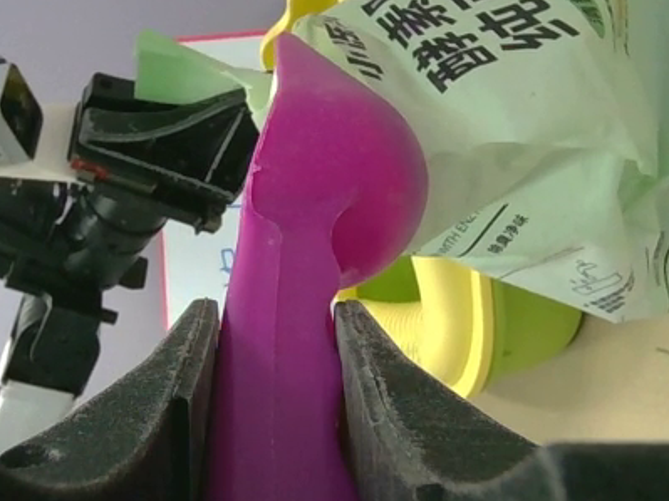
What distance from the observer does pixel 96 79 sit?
410 millimetres

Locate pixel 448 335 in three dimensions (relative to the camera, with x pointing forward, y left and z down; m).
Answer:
(0.448, -0.068, 0.052)

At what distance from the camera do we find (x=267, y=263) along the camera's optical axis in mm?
138

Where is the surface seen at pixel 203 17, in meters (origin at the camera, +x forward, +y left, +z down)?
(1.036, 0.191, -0.337)

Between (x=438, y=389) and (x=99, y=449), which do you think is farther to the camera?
(x=438, y=389)

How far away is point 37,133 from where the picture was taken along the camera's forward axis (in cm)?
39.6

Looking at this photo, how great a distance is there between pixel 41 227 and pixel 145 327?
21.61 inches

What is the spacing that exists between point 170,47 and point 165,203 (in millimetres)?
90

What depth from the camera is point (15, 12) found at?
961 mm

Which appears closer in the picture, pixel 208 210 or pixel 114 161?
pixel 114 161

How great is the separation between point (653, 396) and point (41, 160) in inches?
14.61

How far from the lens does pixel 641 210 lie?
26.2 cm

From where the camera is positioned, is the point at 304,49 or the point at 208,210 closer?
the point at 304,49

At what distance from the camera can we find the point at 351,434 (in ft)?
0.333

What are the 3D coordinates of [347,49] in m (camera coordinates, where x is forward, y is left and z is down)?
(0.226, -0.004, -0.062)

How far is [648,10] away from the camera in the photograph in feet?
0.868

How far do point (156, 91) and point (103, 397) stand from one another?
331 mm

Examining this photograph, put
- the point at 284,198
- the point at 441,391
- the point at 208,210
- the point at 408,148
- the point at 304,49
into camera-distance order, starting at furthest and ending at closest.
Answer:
1. the point at 208,210
2. the point at 304,49
3. the point at 408,148
4. the point at 284,198
5. the point at 441,391

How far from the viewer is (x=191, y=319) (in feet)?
0.417

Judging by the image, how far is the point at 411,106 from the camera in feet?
0.714

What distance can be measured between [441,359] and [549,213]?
9.25 inches

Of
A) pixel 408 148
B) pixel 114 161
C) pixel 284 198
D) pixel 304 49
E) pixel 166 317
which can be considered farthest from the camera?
pixel 166 317

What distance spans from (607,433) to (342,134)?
36.8cm
